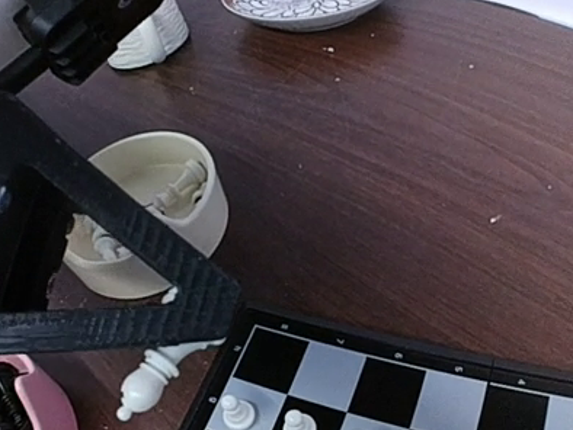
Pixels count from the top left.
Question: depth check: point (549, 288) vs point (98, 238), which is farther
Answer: point (98, 238)

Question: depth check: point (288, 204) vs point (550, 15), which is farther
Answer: point (550, 15)

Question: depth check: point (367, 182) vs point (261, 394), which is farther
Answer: point (367, 182)

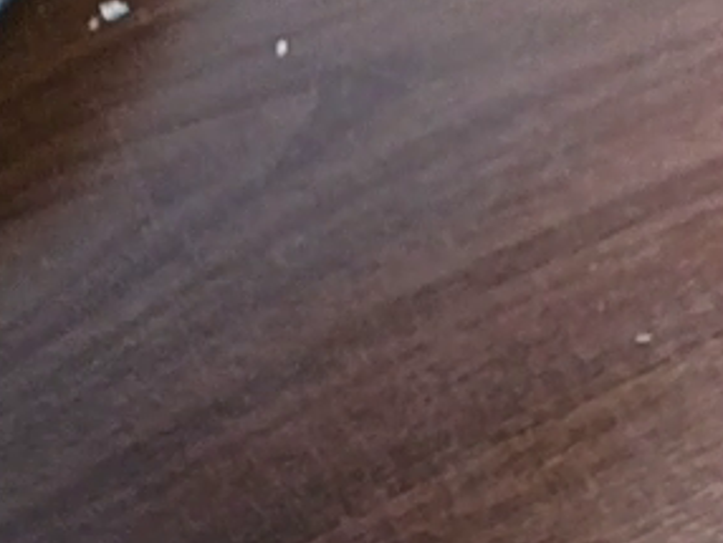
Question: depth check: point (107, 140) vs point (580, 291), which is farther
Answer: point (107, 140)

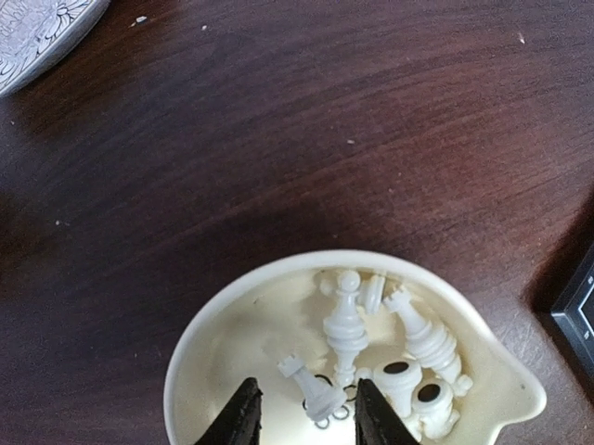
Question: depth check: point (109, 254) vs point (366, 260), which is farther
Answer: point (109, 254)

